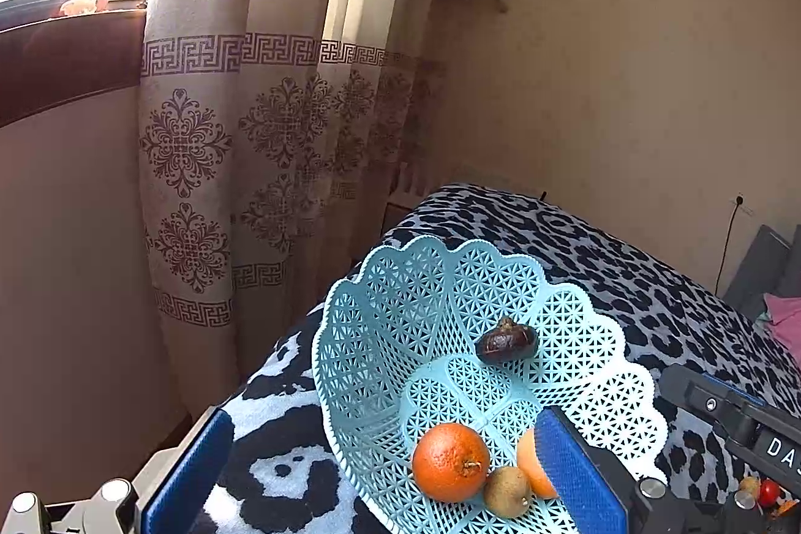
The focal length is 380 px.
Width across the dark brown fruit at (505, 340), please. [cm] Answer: about 3.8cm
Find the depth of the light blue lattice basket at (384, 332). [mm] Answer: about 224mm
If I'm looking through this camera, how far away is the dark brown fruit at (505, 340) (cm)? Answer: about 23.4cm
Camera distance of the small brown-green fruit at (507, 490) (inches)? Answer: about 6.5in
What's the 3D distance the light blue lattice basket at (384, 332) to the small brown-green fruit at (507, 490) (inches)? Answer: about 4.5in
